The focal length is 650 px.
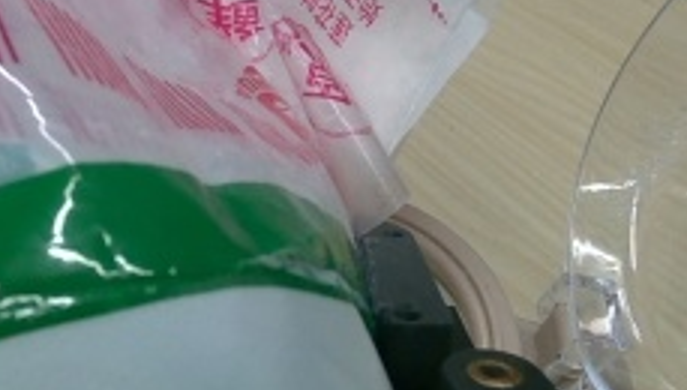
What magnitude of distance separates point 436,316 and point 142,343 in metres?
0.040

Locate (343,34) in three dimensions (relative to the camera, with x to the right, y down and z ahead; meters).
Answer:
(0.000, -0.033, 0.137)

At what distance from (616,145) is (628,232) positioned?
0.017 metres

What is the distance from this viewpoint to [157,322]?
0.206ft

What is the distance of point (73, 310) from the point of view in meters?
0.059

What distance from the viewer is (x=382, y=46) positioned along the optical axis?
147 millimetres

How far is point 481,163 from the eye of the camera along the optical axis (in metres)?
0.308

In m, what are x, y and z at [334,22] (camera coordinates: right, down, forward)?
(-0.002, -0.035, 0.136)

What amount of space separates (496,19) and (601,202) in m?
0.284

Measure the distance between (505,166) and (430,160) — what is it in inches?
1.36

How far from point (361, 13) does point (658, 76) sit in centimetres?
6.0

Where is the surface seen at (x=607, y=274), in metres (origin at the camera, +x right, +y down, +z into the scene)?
(0.051, 0.016, 0.131)

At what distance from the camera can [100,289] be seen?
0.200ft

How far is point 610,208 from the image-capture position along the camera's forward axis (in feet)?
0.436

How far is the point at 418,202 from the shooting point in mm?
287

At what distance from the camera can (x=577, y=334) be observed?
12.6 cm

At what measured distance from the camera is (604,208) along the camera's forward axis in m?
0.133
